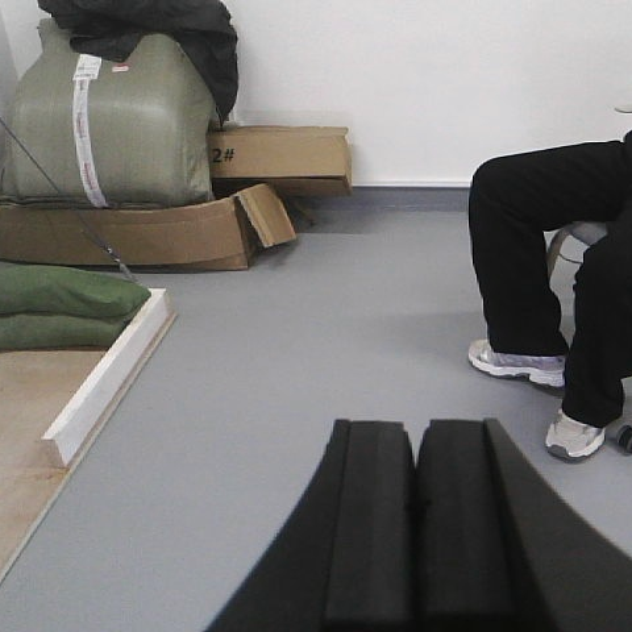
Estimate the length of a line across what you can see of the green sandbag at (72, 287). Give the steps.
Real size: about 13.1 cm
Edge pixels: (71, 315), (73, 268)
Size in the image = sqrt((73 - 71)^2 + (315 - 268)^2) = 47 px
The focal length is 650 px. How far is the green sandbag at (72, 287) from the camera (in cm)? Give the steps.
Depth = focal length * real size / size in the image = 650 * 13.1 / 47 = 181.2 cm
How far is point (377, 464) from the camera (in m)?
0.103
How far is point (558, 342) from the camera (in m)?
1.604
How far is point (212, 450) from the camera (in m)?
1.435
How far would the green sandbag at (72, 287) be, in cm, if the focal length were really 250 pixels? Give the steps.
Depth = focal length * real size / size in the image = 250 * 13.1 / 47 = 69.7 cm
